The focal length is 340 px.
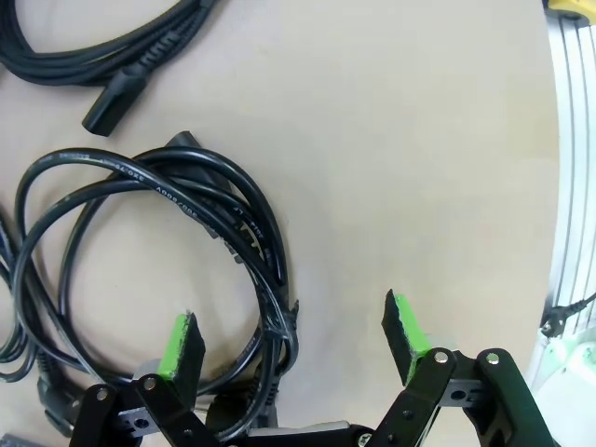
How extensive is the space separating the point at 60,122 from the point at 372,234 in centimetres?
16.9

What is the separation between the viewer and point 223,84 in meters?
0.14

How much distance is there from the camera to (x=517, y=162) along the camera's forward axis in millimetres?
150

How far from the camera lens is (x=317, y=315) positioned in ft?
0.56

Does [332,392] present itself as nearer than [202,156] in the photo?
No

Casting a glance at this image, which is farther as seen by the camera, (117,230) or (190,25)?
(117,230)

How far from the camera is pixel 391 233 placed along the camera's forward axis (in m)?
0.16

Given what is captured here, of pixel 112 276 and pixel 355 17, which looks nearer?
pixel 355 17

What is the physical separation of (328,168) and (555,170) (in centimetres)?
13.4

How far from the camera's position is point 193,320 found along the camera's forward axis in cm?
13.4

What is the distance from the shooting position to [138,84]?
0.13 meters

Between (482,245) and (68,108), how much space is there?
0.23 m

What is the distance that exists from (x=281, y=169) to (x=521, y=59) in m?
0.14

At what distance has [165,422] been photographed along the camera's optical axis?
7.6 centimetres

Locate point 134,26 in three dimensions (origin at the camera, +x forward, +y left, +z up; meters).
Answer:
(0.127, 0.078, 0.095)

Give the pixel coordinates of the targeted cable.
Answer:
(243, 217)

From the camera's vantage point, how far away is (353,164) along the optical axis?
0.15 meters

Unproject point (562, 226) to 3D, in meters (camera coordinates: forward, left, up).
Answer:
(0.316, -0.313, 0.001)
